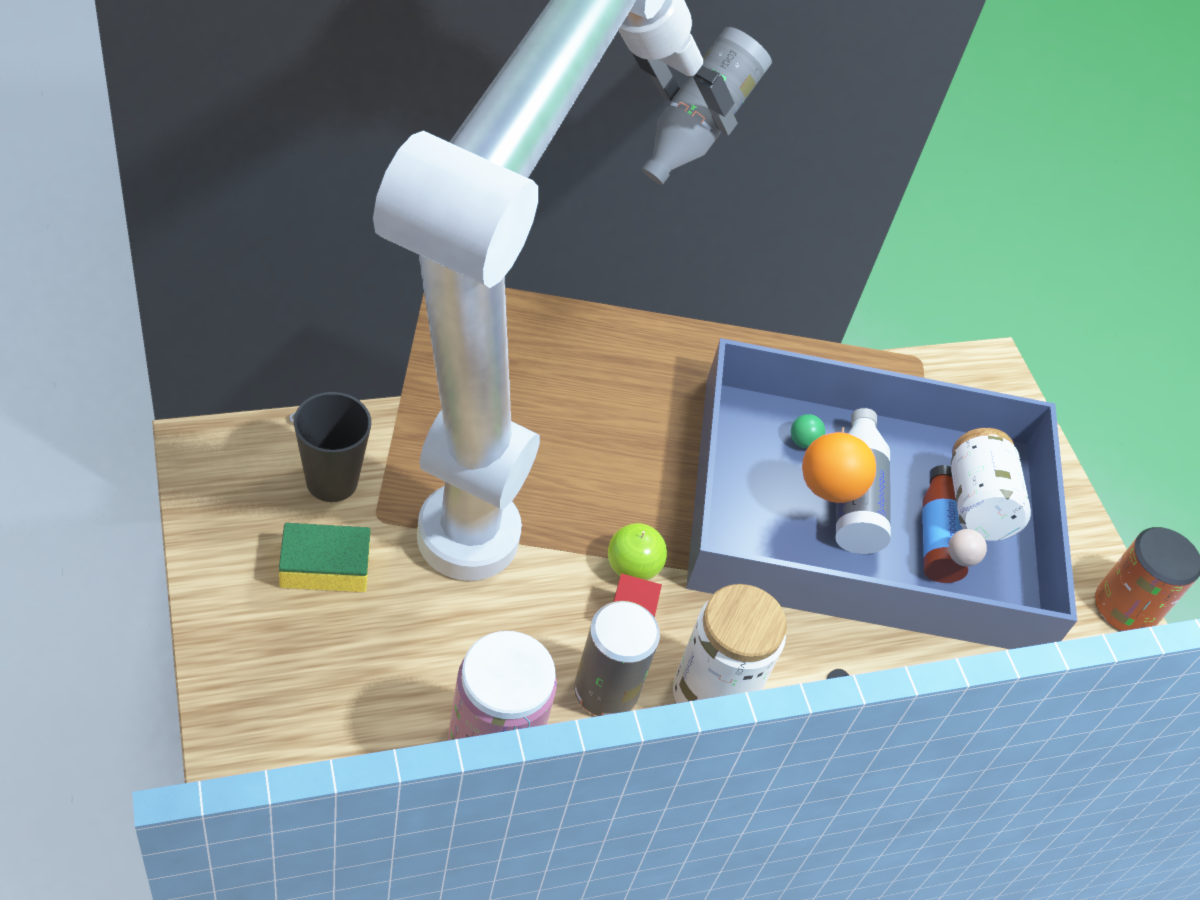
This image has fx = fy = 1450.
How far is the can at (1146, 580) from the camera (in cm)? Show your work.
Actual size: about 7.2 cm
Edges: (1120, 558), (1175, 603)
Size in the image = sqrt((1175 - 1120)^2 + (603 - 558)^2) = 71 px
Distance from the camera = focal length * actual size / size in the image = 1450 * 7.2 / 71 = 147.0 cm
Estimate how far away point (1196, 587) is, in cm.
253.5
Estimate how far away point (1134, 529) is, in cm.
259.4
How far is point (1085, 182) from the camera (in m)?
3.18
